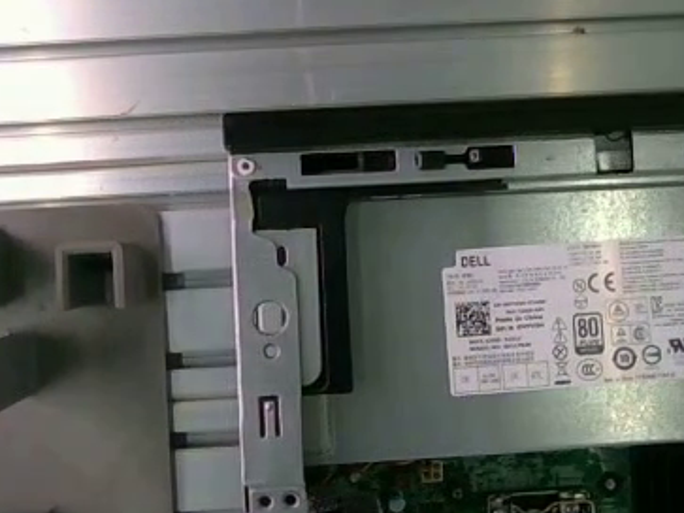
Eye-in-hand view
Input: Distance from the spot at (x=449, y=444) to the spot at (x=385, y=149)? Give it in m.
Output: That's roughly 0.087 m.
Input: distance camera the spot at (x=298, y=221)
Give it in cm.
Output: 20.5 cm or so.
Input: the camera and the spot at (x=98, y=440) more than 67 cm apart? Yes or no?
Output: No
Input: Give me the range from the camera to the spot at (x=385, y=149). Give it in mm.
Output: Looks like 209 mm.
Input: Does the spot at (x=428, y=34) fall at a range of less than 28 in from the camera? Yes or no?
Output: Yes
